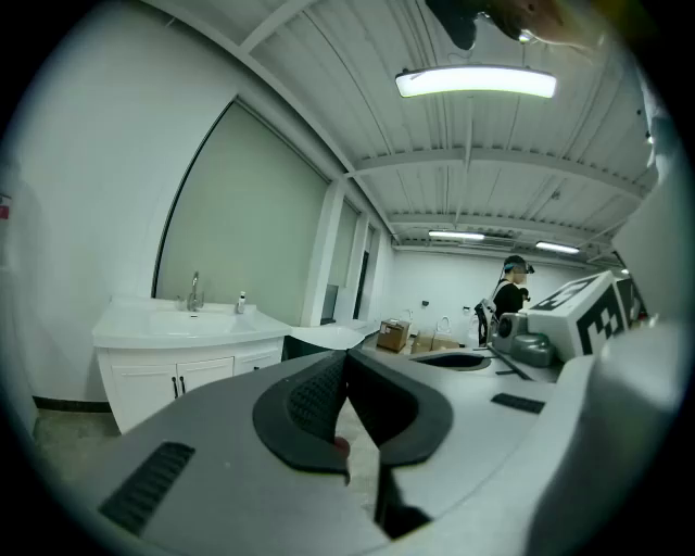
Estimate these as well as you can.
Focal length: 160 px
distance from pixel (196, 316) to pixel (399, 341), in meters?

approximately 2.92 metres

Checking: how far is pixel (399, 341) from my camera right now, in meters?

approximately 2.79 metres

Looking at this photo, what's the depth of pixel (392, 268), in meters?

approximately 4.48 metres

